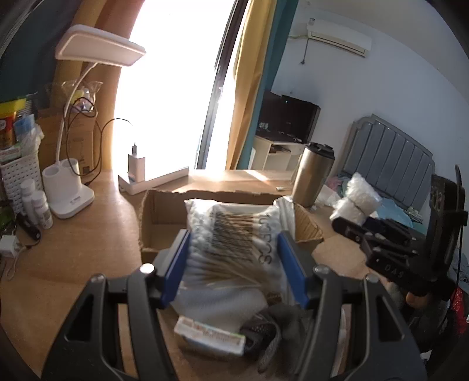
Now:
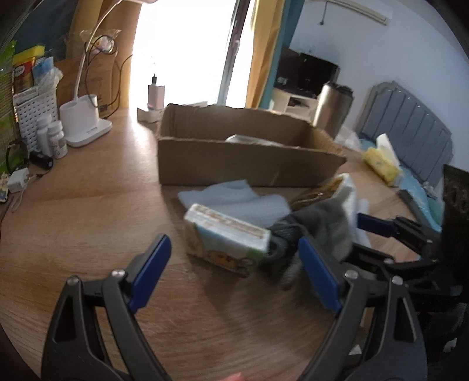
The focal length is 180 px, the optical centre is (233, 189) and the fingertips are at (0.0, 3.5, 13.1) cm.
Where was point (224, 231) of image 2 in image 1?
[207, 341]
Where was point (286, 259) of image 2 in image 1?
[262, 348]
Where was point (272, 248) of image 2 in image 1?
[249, 344]
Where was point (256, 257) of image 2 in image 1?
[235, 356]
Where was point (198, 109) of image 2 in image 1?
[178, 195]
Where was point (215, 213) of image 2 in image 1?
[199, 325]
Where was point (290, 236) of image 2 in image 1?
[265, 330]
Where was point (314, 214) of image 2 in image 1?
[287, 310]
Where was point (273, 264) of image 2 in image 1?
[250, 353]
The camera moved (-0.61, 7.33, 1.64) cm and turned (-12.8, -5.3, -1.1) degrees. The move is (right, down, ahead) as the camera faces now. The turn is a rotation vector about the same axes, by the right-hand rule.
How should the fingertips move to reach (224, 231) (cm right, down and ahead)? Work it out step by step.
Match in image 1: (207, 341)
Lens distortion: too large to triangulate
Depth ≈ 12.5 cm
Right of the camera = (x - centre x) · depth / focal length = (224 - 233) · 12.5 / 180 = -0.6 cm
Down from the camera = (y - centre y) · depth / focal length = (231 - 189) · 12.5 / 180 = 2.9 cm
From the fingertips = (right, down, depth) - fingertips = (-0.6, 2.9, 12.5) - (0.0, 3.5, 13.1) = (-0.6, -0.6, -0.6) cm
If I closed now, would that point be between the fingertips? yes
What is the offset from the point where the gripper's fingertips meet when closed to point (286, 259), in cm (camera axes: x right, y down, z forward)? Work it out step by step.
Match in image 1: (262, 348)
Lens distortion: too large to triangulate
Depth ≈ 14.6 cm
Right of the camera ≈ 4.7 cm
Down from the camera ≈ 6.2 cm
From the fingertips = (right, down, depth) - fingertips = (4.7, 6.2, 14.6) - (0.0, 3.5, 13.1) = (4.7, 2.7, 1.5) cm
If I closed now, would that point be between the fingertips? no
